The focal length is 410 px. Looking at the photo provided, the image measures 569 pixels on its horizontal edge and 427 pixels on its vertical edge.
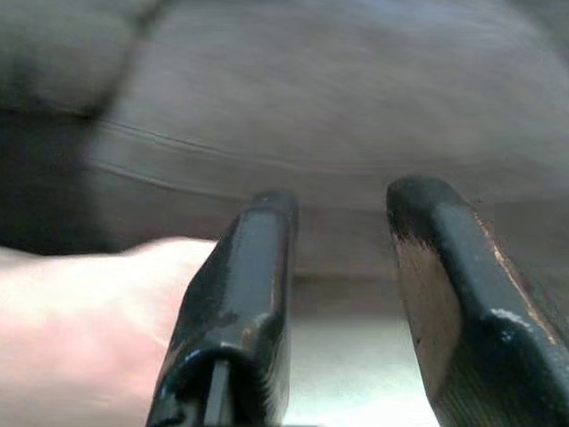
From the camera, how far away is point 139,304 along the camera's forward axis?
1.163 feet

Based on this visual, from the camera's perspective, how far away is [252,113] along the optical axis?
0.35 m

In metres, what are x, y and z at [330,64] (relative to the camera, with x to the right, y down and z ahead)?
(0.043, -0.140, 0.380)

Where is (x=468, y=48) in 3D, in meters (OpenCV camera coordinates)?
(0.186, -0.167, 0.411)

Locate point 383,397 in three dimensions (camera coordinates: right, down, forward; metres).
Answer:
(0.144, 0.267, 0.591)

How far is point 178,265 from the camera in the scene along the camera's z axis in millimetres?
361

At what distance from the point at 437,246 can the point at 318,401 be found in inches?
22.91

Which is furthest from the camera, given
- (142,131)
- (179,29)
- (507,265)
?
(179,29)

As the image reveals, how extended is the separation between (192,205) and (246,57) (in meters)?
0.15

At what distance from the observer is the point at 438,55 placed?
1.309 ft

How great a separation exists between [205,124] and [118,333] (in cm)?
19.5

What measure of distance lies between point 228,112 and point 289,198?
11.40 inches

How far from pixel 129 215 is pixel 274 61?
0.646ft

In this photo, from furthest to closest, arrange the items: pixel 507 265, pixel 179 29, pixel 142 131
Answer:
1. pixel 179 29
2. pixel 142 131
3. pixel 507 265

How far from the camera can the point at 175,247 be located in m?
0.37

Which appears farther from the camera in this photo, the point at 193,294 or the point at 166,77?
the point at 166,77

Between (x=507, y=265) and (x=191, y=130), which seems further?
(x=191, y=130)

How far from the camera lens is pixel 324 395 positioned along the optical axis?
591 mm

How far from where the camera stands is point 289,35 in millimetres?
403

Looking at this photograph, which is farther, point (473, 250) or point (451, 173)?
point (451, 173)

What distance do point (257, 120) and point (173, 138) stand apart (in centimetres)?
7.4

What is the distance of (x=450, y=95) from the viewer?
1.233 feet

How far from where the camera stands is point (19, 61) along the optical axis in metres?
0.28
